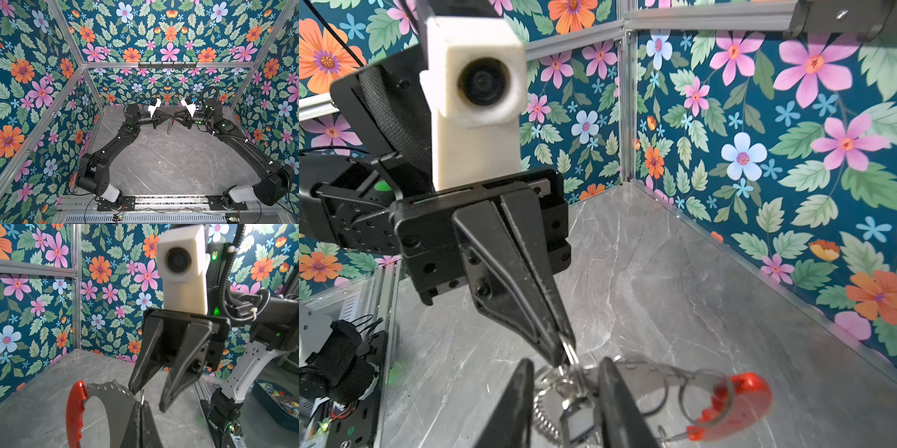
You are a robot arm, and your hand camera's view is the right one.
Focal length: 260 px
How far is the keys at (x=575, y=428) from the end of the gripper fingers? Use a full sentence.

The gap from the gripper tips to the keys at (x=575, y=428) is around 2.9 cm.

